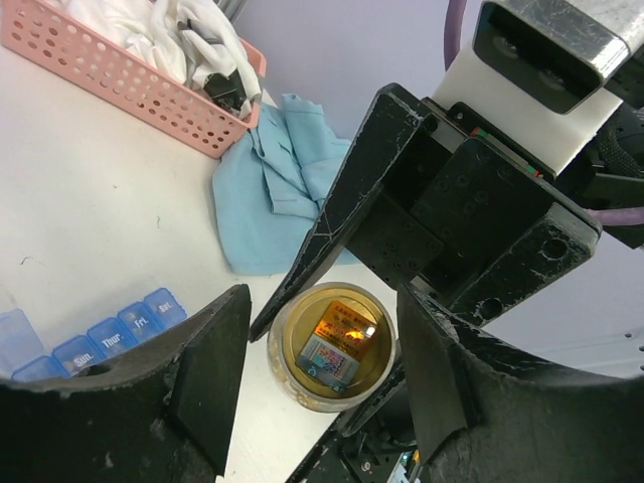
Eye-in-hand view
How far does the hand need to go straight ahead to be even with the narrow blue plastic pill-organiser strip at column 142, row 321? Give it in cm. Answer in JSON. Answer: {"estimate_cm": 9.1}
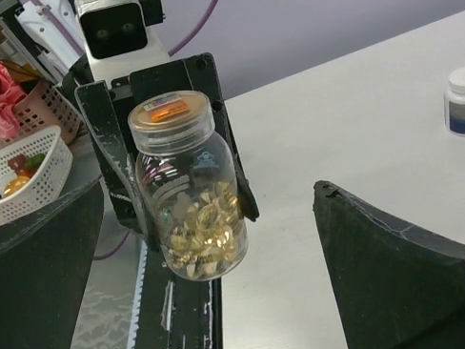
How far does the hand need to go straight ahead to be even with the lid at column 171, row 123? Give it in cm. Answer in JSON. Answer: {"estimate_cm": 3.0}
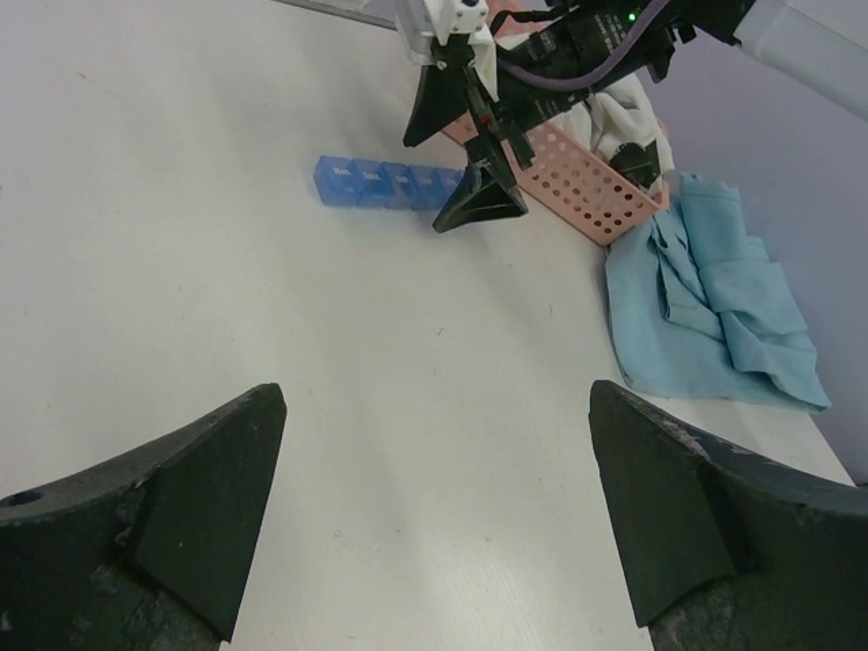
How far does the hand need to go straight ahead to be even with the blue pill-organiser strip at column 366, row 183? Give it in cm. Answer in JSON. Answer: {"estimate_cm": 28.5}
